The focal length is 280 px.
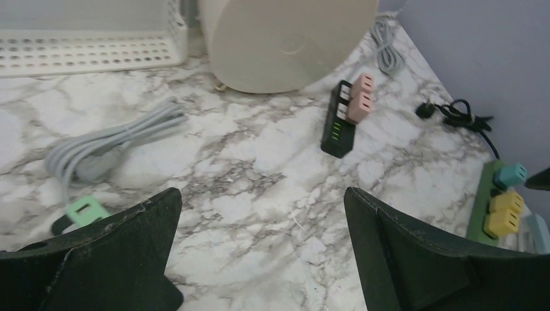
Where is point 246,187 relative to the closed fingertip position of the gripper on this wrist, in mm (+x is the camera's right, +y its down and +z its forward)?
(-40, 24, 269)

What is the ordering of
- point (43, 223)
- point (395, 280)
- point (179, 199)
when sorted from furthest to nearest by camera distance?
point (43, 223) > point (179, 199) > point (395, 280)

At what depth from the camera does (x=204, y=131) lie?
0.433 meters

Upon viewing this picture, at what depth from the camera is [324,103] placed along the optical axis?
551 millimetres

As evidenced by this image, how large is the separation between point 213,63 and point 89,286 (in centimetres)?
35.1

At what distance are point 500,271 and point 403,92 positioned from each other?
68.5 centimetres

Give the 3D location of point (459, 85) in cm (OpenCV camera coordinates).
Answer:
(48.5, -19.7, 74.2)

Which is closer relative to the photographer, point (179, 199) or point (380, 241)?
point (380, 241)

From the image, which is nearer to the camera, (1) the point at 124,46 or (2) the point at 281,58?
(2) the point at 281,58

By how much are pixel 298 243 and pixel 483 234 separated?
37.2 centimetres

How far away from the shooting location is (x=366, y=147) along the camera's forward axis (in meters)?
0.542

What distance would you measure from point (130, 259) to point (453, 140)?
0.729m

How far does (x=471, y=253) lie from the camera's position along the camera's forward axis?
0.200ft

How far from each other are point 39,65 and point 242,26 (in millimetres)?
291

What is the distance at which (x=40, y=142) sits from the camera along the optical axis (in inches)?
13.58

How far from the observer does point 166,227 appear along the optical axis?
0.128 metres

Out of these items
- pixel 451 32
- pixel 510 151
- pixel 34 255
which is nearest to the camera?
pixel 34 255

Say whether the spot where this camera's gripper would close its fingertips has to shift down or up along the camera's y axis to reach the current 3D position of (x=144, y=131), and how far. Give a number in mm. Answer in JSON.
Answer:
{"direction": "up", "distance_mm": 55}

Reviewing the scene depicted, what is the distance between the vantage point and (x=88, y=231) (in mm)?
87

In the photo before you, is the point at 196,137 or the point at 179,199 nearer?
the point at 179,199

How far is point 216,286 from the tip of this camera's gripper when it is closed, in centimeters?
25.4

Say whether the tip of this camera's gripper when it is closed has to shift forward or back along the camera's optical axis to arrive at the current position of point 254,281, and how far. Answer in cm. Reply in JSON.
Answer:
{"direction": "forward", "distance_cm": 21.8}

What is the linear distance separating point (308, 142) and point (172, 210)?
0.377m

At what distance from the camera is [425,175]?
567 millimetres

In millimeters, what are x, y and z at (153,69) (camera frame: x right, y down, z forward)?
(-199, -144, 447)

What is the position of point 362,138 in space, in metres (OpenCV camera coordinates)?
(0.165, -0.040, 0.548)

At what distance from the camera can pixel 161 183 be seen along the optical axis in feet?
1.237
